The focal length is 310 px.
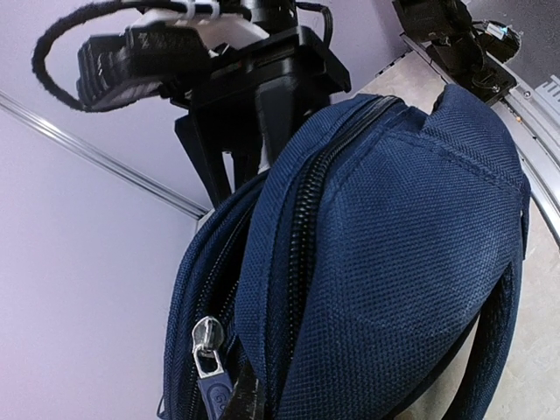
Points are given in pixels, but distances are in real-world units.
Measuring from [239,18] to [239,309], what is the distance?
130 mm

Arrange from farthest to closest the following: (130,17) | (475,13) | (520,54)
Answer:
(130,17) → (475,13) → (520,54)

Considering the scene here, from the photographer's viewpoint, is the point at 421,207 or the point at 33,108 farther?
the point at 33,108

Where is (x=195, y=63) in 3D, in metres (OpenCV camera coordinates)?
(-0.036, -0.061, 0.116)

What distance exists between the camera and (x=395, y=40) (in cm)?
55.4

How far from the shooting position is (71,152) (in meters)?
0.694

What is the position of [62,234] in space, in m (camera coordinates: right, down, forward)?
(-0.499, 0.055, 0.585)

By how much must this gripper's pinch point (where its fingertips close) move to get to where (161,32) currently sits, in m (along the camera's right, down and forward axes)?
(-0.048, -0.120, 0.006)

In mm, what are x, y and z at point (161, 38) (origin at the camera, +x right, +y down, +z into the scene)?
(-46, -67, 101)

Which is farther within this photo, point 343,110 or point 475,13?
point 475,13

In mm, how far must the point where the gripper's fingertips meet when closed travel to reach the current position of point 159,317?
675

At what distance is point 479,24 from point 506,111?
0.205 m

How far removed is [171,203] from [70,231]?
324mm

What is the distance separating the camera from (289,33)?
0.440 feet

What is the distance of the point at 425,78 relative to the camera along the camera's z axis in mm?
443

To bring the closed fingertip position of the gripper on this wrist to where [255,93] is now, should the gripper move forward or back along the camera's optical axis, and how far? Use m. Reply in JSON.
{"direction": "forward", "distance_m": 0.051}

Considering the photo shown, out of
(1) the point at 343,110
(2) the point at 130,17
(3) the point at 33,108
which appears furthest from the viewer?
(3) the point at 33,108

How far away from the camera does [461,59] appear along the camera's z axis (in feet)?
1.147

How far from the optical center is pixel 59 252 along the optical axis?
560 millimetres

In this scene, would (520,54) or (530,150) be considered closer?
(530,150)

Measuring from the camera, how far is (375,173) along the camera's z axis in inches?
2.93

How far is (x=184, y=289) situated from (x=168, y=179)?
811mm

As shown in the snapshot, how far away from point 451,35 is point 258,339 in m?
0.423

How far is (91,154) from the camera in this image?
72.5 cm

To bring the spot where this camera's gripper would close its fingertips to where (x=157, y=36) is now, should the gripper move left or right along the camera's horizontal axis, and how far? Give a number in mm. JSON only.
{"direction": "left", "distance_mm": 48}

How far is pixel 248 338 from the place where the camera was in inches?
2.74

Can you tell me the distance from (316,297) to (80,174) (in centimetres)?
82.8
